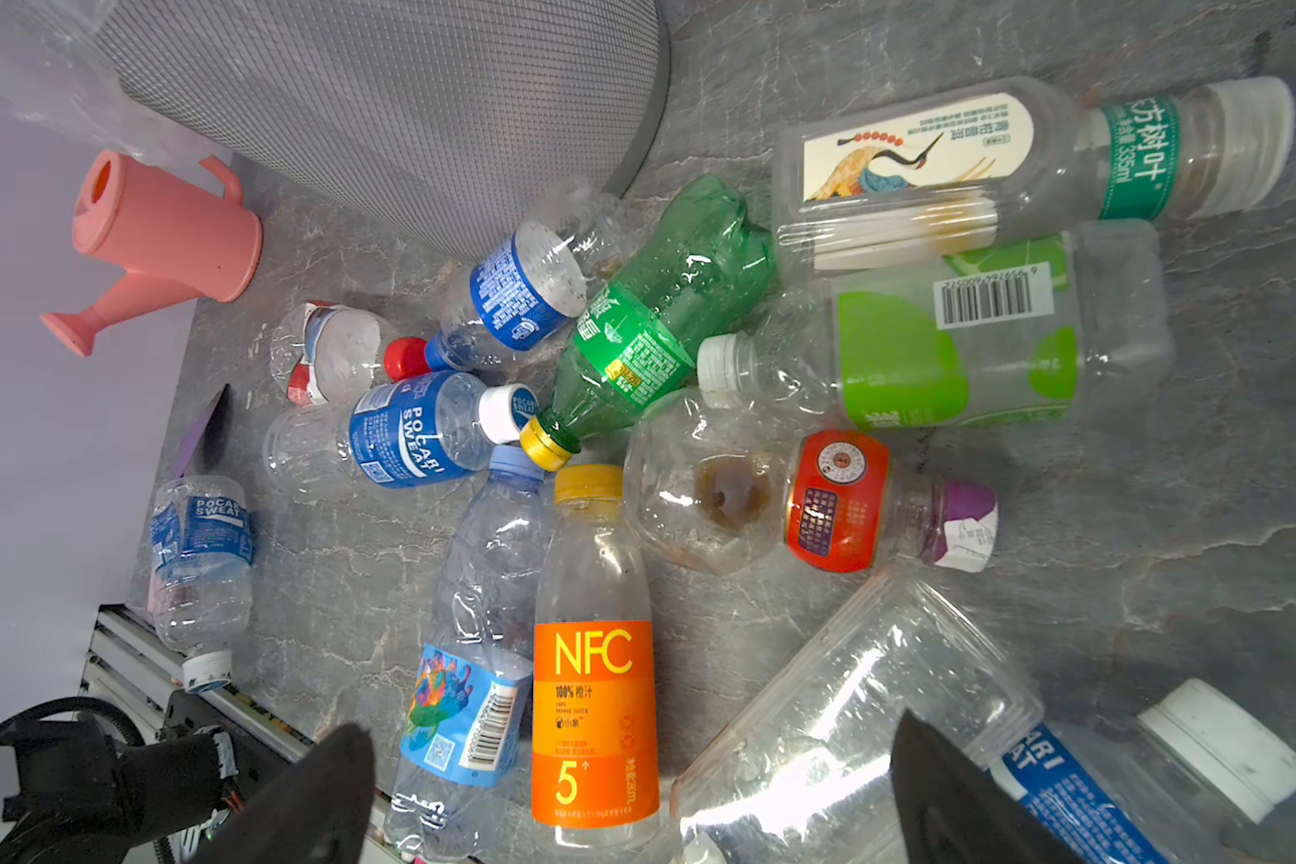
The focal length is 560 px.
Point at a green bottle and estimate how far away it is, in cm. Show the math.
Pixel: (692, 281)
Endpoints: (541, 465), (746, 212)
Span in pixels = sqrt((746 - 541)^2 + (465 - 212)^2) = 326 px
True span ≈ 15.5 cm
Distance from the camera = focal length * true span / span in pixels = 560 * 15.5 / 326 = 26.6 cm
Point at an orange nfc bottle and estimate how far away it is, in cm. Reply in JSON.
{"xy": [593, 784], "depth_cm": 23.2}
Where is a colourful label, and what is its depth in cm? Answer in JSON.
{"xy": [1144, 122], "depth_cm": 18.9}
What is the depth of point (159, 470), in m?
0.631
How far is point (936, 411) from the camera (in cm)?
20.4
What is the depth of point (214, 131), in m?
0.251
